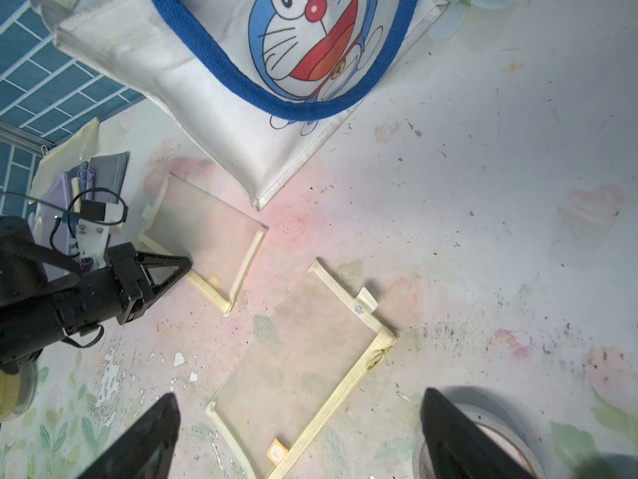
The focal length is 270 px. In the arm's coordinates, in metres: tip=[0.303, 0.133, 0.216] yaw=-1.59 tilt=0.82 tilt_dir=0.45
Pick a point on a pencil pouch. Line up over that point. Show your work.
Pencil pouch: pixel (205, 230)
Spot straight below the gripper: (378, 349)
Gap right in the picture ~ -0.245 m
Gap up in the picture ~ 0.146 m
Picture right, in the arm's axes = (cos(yaw), sin(yaw)) = (cos(-1.59), sin(-1.59)) = (-0.019, -1.000)
Picture up, in the arm's axes = (-sin(yaw), cos(yaw)) = (1.000, -0.019)
Move = gap right * picture right + gap up * picture up = -0.245 * (-0.019, -1.000) + 0.146 * (1.000, -0.019) = (0.151, 0.242) m
New position = tip + move = (0.303, 0.133) + (0.151, 0.242) = (0.454, 0.375) m
Length of the move = sqrt(0.151**2 + 0.242**2) = 0.285 m
Lined up before moving (within 0.02 m)? 0.285 >= 0.02, so no
